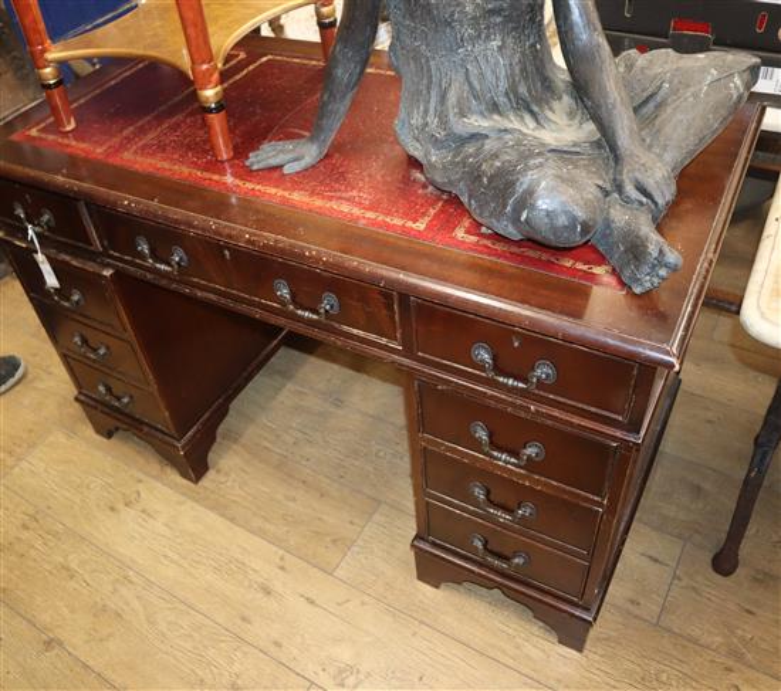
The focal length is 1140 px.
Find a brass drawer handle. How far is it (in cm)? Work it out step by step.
Pixel: (531, 380)
Endpoints: (472, 358), (554, 382)
Span in the image = √((554 − 472)² + (382 − 358)²) = 85 px
Actual span ≈ 11.4 cm
Distance = focal length × actual span ÷ span in the image = 1140 × 11.4 ÷ 85 = 152.9 cm
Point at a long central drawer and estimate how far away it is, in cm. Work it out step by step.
Pixel: (253, 275)
Endpoints: (97, 227), (398, 327)
Span in the image = √((398 − 97)² + (327 − 227)²) = 317 px
Actual span ≈ 46.6 cm
Distance = focal length × actual span ÷ span in the image = 1140 × 46.6 ÷ 317 = 167.6 cm
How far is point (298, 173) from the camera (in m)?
1.698
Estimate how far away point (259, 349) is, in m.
2.476
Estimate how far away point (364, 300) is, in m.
1.585
